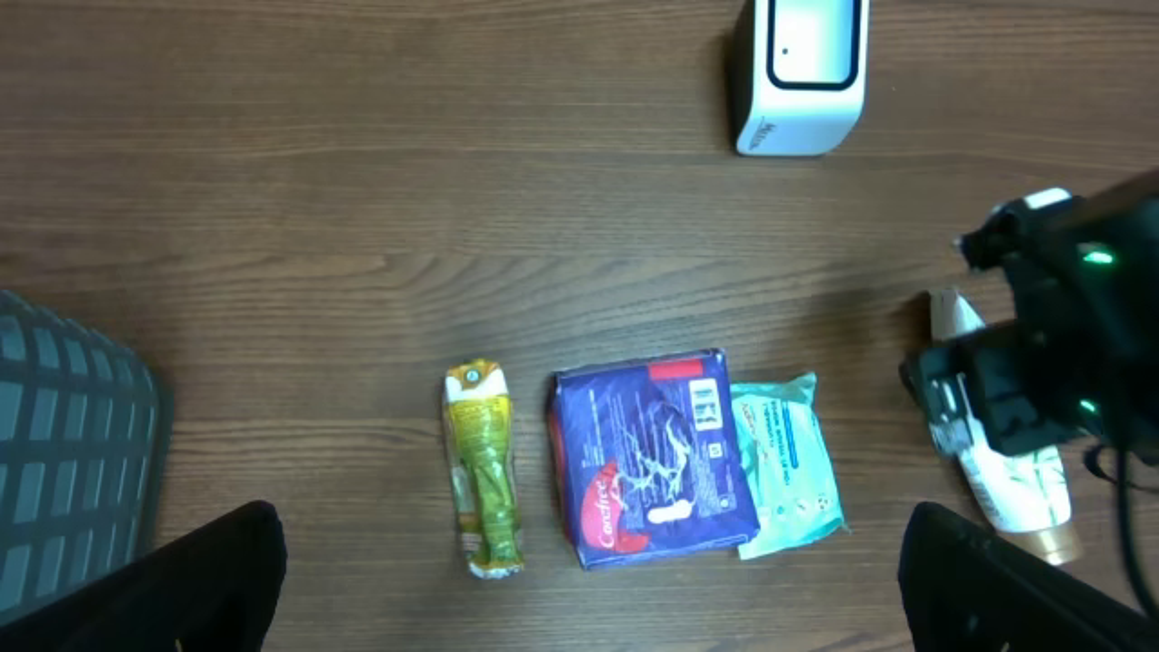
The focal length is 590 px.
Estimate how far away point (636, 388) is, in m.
0.390
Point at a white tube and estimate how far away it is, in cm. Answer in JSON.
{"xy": [1016, 482], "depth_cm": 40.9}
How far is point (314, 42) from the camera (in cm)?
48.1
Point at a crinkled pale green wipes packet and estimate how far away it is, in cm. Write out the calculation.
Pixel: (786, 462)
Edge pixels: (769, 384), (793, 546)
Apparent size = sqrt((793 - 769)^2 + (546 - 384)^2) = 164 px
Real size ≈ 11.5 cm
Depth = focal length * real size / apparent size = 590 * 11.5 / 164 = 41.4 cm
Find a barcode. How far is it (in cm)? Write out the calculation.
Pixel: (701, 388)
Edge pixels: (701, 379), (709, 429)
Apparent size = sqrt((709 - 701)^2 + (429 - 379)^2) = 51 px
Real size ≈ 3.4 cm
Depth = focal length * real size / apparent size = 590 * 3.4 / 51 = 39.3 cm
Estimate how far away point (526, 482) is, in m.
0.428
